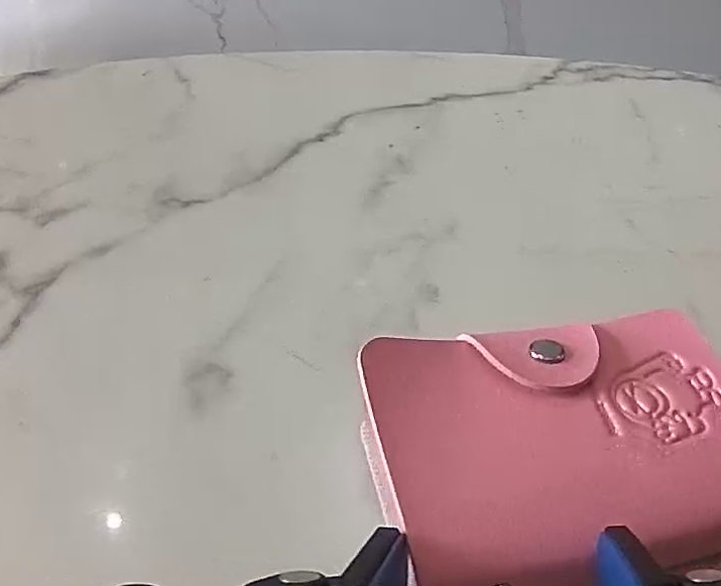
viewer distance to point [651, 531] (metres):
0.15
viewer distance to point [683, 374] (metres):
0.19
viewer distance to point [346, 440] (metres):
0.21
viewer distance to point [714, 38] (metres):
1.41
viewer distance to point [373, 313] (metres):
0.25
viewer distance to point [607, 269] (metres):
0.27
